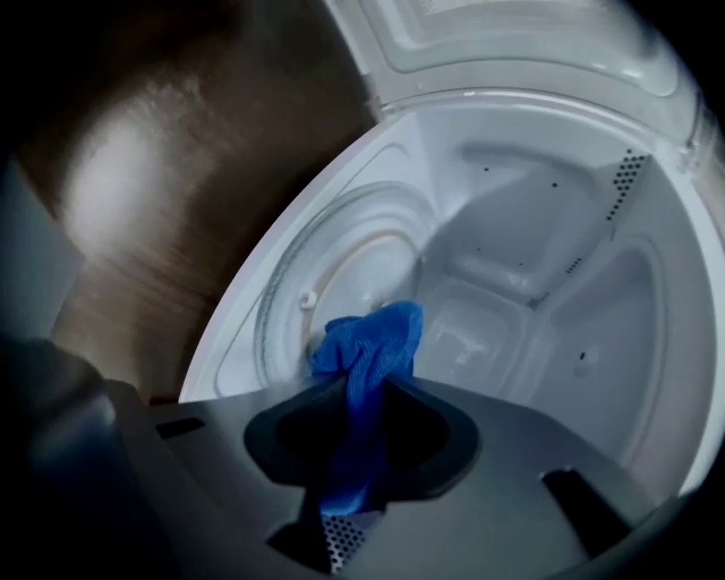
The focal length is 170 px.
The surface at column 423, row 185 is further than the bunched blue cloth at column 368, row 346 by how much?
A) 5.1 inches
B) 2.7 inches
B
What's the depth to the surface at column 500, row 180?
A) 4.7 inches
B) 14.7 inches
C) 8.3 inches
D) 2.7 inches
A
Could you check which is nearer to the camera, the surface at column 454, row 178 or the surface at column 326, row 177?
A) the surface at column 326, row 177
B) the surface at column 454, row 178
A
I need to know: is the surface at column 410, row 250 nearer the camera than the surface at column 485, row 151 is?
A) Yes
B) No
B
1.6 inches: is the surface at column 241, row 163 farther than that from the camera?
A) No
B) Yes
B
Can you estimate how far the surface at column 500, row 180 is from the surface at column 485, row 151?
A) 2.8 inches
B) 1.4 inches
B
